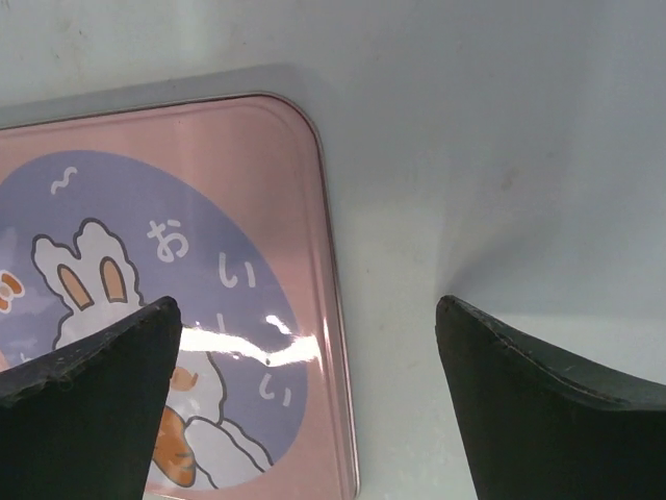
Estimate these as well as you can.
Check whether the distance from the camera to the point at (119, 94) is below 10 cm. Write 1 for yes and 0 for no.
0

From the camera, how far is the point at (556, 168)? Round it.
13 cm

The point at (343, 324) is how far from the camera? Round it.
17 cm

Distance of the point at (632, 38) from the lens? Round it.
12 cm

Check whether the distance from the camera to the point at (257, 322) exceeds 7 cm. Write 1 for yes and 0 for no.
1

